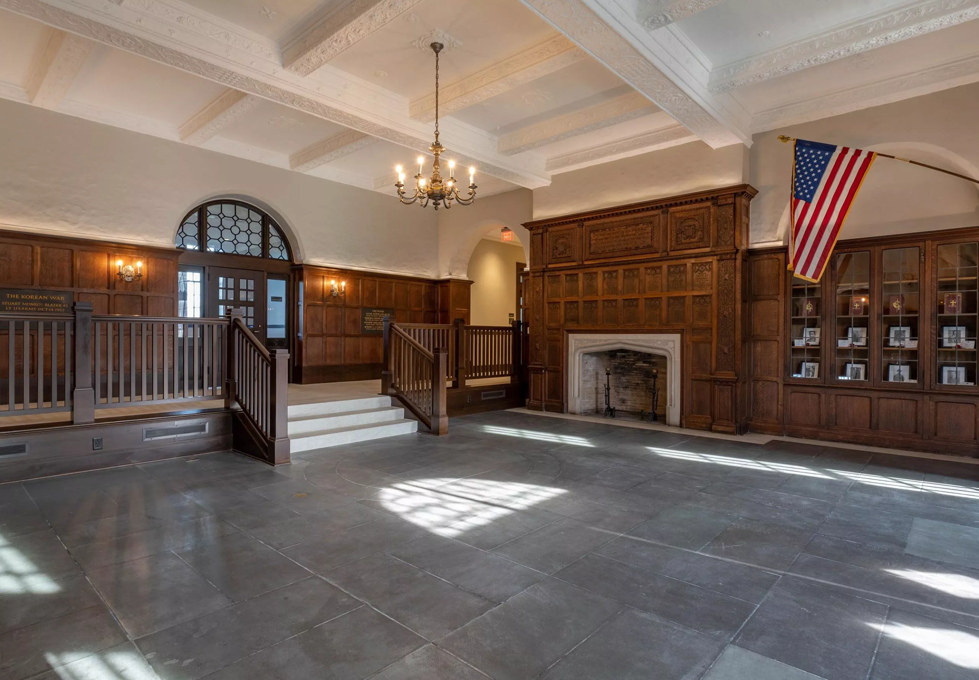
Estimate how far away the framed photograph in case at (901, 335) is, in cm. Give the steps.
Opposite edges: (887, 340), (917, 340)
Real span ≈ 36.3 cm
Span in pixels = 917 - 887 = 30 px
Focal length ≈ 530 px
Depth = focal length · real span / span in pixels = 530 · 36.3 / 30 = 641.3 cm
